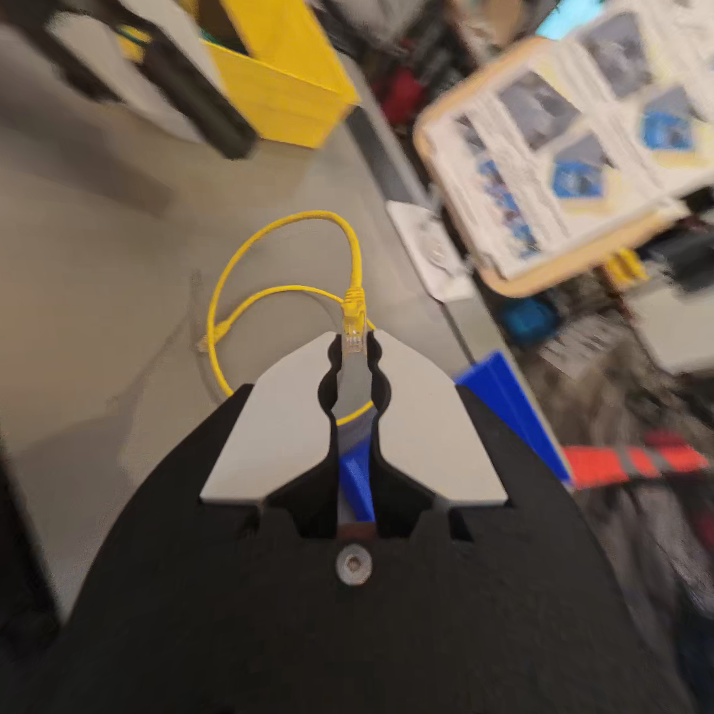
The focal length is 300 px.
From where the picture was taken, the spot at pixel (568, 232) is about seventeen inches away.
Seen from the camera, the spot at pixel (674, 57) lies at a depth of sixteen inches.
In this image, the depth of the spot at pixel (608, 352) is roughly one hundred fifty-one inches.
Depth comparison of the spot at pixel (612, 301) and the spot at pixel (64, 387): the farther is the spot at pixel (612, 301).
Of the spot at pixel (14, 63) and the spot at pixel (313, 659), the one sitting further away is the spot at pixel (14, 63).
